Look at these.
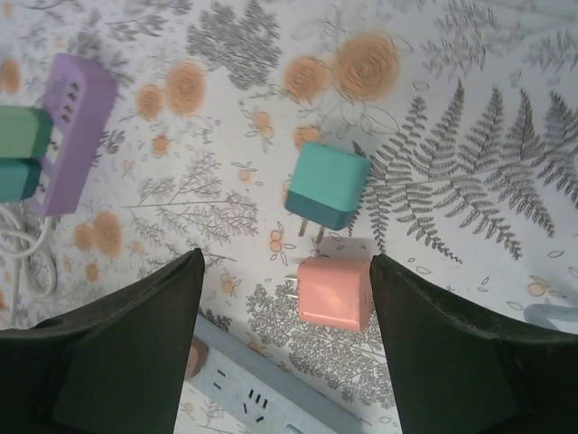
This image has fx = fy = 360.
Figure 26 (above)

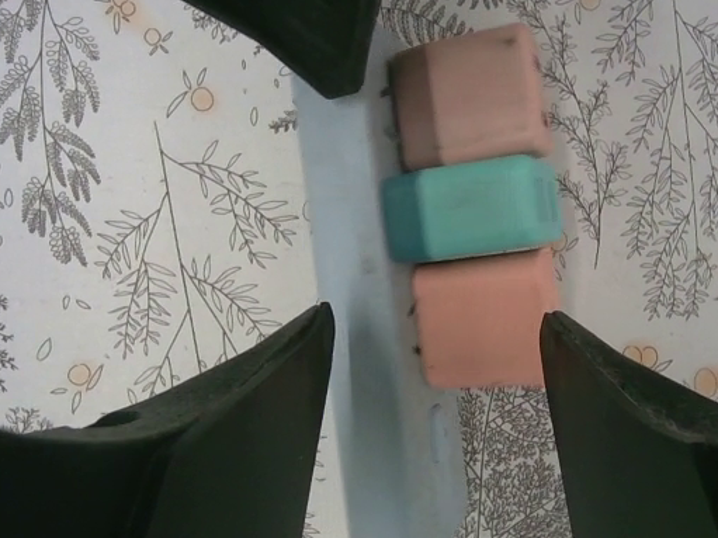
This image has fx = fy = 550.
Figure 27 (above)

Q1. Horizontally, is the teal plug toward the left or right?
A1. right

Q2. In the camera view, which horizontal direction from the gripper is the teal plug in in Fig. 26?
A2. left

